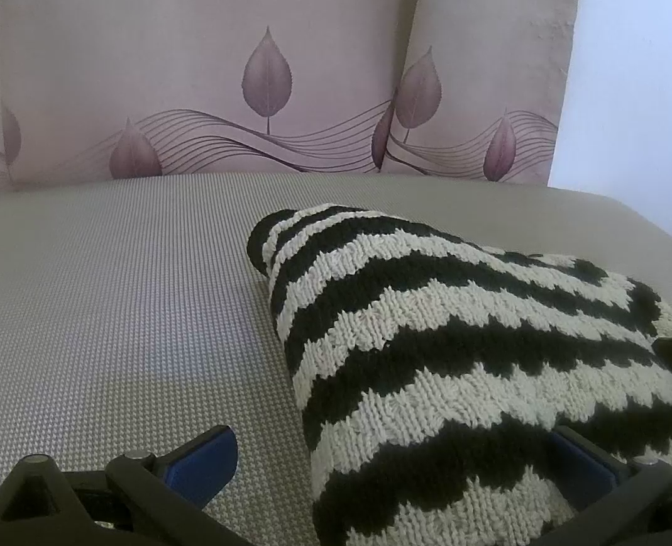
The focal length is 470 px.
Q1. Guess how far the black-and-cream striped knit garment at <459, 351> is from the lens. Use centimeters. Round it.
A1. 14 centimeters

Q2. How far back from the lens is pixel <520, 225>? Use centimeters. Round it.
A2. 46 centimeters

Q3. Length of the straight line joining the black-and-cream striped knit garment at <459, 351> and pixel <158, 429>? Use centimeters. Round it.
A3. 14 centimeters

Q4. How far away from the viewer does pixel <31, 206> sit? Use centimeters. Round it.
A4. 39 centimeters

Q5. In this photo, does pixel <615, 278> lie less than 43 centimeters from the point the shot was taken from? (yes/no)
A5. Yes

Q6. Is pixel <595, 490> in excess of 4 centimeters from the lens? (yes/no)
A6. Yes

